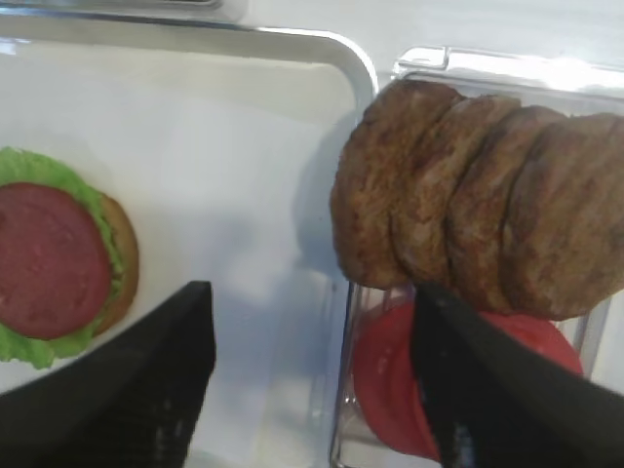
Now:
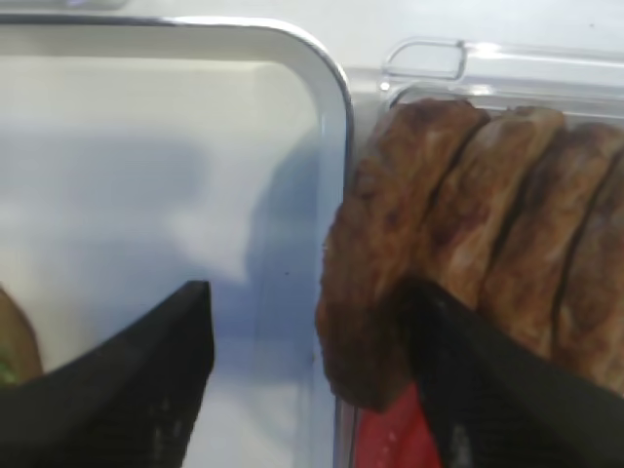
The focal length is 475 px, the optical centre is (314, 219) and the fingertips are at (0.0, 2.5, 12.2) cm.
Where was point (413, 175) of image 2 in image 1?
[399, 114]
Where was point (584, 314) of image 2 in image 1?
[518, 229]
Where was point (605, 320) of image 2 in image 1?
[531, 232]
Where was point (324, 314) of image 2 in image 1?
[336, 195]
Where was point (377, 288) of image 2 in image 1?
[369, 178]
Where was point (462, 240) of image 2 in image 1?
[433, 165]
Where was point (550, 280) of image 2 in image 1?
[492, 200]
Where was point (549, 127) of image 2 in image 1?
[506, 105]
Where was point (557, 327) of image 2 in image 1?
[502, 241]
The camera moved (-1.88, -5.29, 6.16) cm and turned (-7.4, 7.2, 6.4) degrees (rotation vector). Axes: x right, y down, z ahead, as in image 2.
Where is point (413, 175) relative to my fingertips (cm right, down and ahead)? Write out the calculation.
In image 1: (399, 114)
Lens distortion: small
With the camera's turn undone = (399, 114) rotated by (7.4, -7.2, -6.4) degrees = (325, 43)
Shift in y = 43 - 175 = -132 px
Pixels from centre = 43 - 219 = -176 px
Depth = (focal length · move down - pixels from centre · move ahead) / shift = (475 · (-5.29) - (-176) · 6.16) / (-132) = (-2512.75 - (-1084.16)) / (-132) = -1428.59 / (-132) = 10.8 cm
Right of the camera = (x - centre x) · depth / focal length = (413 - 314) · 10.8 / 475 = 2.3 cm
Down from the camera = (y - centre y) · depth / focal length = (175 - 219) · 10.8 / 475 = -1.0 cm
Offset = (right, down, depth) - fingertips = (2.3, -1.0, 10.8) - (0.0, 2.5, 12.2) = (2.3, -3.5, -1.4) cm
Between the fingers? no
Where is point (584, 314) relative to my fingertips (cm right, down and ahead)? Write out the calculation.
In image 1: (518, 229)
Lens distortion: small
With the camera's turn undone = (518, 229) rotated by (7.4, -7.2, -6.4) degrees = (449, 150)
Shift in y = 150 - 314 = -164 px
Pixels from centre = 150 - 219 = -69 px
Depth = (focal length · move down - pixels from centre · move ahead) / shift = (475 · (-5.29) - (-69) · 6.16) / (-164) = (-2512.75 - (-425.04)) / (-164) = -2087.71 / (-164) = 12.7 cm
Right of the camera = (x - centre x) · depth / focal length = (584 - 314) · 12.7 / 475 = 7.2 cm
Down from the camera = (y - centre y) · depth / focal length = (314 - 219) · 12.7 / 475 = 2.5 cm
Offset = (right, down, depth) - fingertips = (7.2, 2.5, 12.7) - (0.0, 2.5, 12.2) = (7.2, 0.0, 0.5) cm
Between the fingers? no
